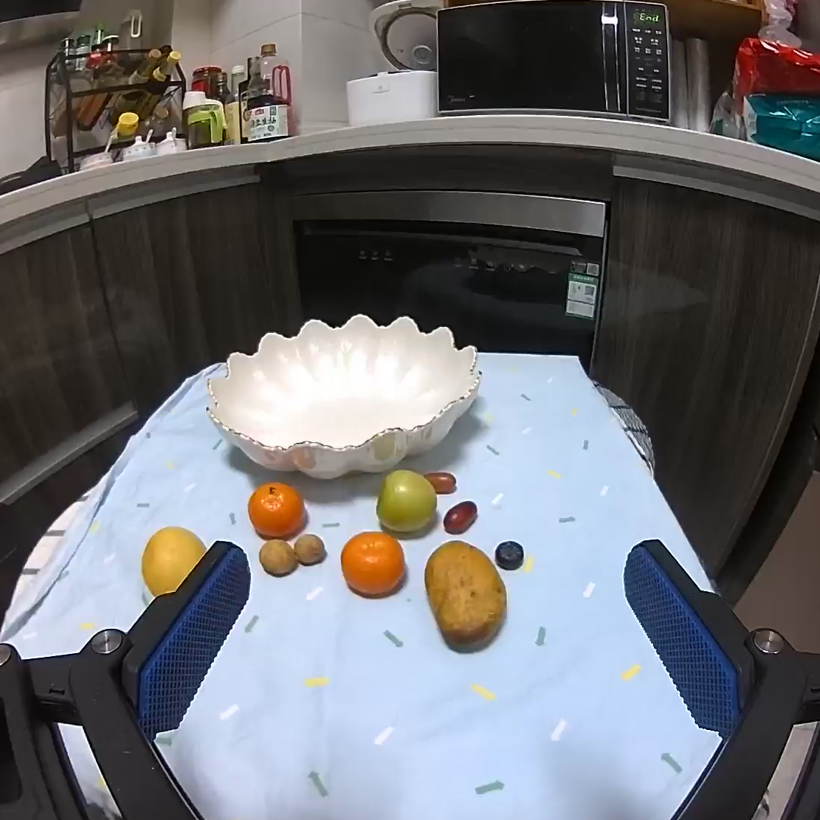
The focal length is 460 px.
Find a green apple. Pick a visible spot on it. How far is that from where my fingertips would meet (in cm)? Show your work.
Where the fingertips would meet: at (440, 535), depth ≈ 12.9 cm
Green apple: at (407, 500), depth ≈ 33.4 cm
Forward = object depth - fingertip depth = 33.4 - 12.9 = 20.5 cm
Right of the fingertips ≈ -2.3 cm
Down from the fingertips ≈ 3.1 cm
Distance = √(forward² + right² + down²) = √(20.5² + (-2.3)² + 3.1²) = 20.9 cm
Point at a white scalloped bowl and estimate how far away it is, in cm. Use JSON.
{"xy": [357, 397], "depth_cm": 53.4}
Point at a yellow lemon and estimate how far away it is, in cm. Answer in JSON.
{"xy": [173, 550], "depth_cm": 26.0}
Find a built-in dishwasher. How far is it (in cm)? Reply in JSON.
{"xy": [505, 270], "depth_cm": 66.6}
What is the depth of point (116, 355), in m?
0.60
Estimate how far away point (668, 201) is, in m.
0.50
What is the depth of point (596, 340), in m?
0.65
